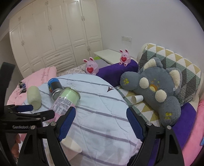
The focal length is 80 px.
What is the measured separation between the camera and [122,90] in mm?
727

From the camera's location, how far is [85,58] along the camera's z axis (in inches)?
74.24

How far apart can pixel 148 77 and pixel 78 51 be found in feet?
5.540

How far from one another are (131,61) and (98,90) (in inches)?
24.15

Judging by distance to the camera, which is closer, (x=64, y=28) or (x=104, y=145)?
(x=104, y=145)

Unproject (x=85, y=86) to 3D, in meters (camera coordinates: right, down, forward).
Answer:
(-0.064, -0.007, 0.328)

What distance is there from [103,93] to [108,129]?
5.19 inches

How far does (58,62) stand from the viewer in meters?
1.639

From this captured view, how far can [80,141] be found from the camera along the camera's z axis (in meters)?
0.159

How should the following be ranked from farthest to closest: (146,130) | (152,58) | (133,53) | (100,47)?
(100,47), (133,53), (152,58), (146,130)

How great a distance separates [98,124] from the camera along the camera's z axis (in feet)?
0.630

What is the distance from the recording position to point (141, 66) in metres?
0.706

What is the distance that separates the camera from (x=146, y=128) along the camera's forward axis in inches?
2.62

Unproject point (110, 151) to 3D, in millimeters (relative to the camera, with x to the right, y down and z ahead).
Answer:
(22, 143, 133)

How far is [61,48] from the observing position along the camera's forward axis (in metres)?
1.483

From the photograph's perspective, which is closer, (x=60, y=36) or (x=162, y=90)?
(x=162, y=90)

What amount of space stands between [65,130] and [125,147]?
0.150m
